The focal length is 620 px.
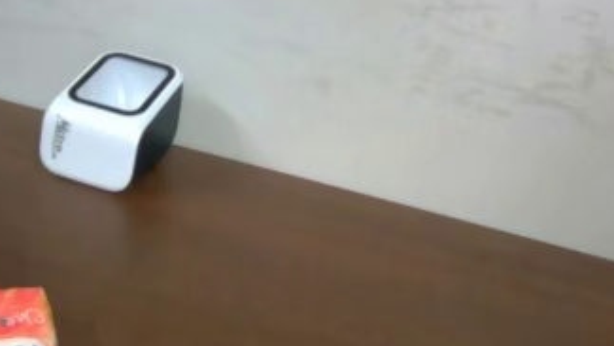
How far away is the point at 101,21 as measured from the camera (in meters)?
0.628

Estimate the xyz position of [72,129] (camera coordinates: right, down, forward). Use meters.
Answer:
(-0.201, -0.037, 0.519)

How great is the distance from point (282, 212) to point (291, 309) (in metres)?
0.145

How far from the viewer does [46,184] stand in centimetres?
51.5

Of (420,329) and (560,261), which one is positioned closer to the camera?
(420,329)

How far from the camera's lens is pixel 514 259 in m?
0.577

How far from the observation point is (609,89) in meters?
0.570

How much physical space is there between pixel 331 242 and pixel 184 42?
255mm

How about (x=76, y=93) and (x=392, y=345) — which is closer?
(x=392, y=345)

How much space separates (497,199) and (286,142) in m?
0.219

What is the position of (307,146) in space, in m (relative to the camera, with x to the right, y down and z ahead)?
(-0.001, -0.026, 0.635)

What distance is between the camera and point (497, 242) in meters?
0.604

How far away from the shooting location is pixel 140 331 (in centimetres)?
37.1

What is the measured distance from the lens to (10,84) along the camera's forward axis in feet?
2.195

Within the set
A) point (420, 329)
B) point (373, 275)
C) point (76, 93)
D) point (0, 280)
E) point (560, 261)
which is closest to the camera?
point (0, 280)

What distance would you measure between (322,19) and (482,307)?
297mm

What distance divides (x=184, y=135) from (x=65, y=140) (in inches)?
6.02

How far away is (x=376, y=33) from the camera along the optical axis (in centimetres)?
58.6

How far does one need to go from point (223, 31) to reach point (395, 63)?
169mm

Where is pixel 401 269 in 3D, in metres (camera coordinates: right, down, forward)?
(0.079, 0.081, 0.516)

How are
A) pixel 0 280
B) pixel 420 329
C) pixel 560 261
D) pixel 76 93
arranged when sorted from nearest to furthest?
pixel 0 280 < pixel 420 329 < pixel 76 93 < pixel 560 261

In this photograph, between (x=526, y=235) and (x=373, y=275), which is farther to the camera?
(x=526, y=235)

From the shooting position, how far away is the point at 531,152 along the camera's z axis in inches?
23.60
